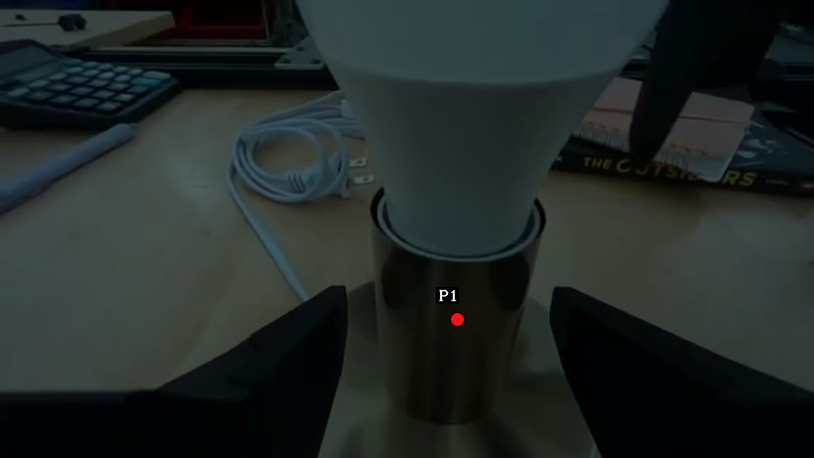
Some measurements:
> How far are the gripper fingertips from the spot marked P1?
0.011 m
